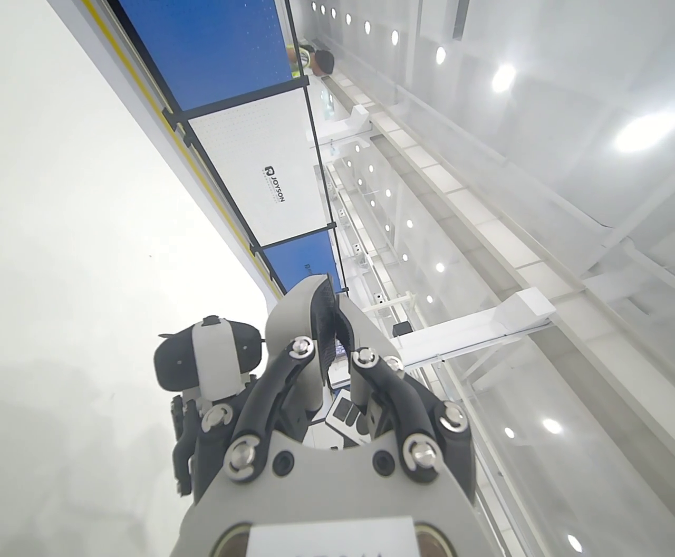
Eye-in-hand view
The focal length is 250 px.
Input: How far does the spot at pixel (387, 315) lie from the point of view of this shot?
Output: The spot at pixel (387, 315) sits about 250.3 inches away.
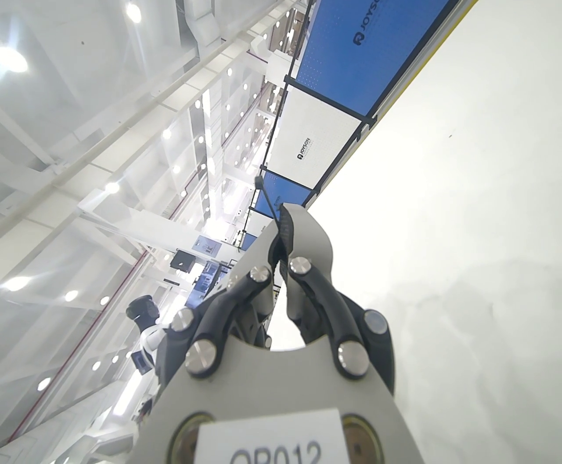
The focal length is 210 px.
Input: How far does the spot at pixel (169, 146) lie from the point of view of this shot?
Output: The spot at pixel (169, 146) sits about 228.9 inches away.
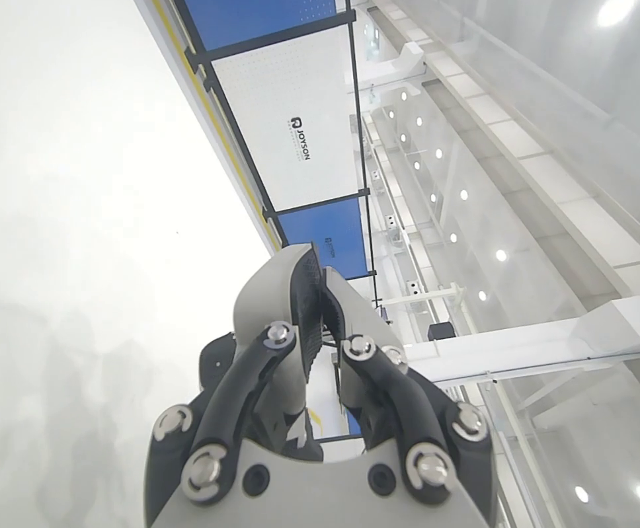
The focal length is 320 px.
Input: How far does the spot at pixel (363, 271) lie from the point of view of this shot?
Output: The spot at pixel (363, 271) sits about 152.7 inches away.
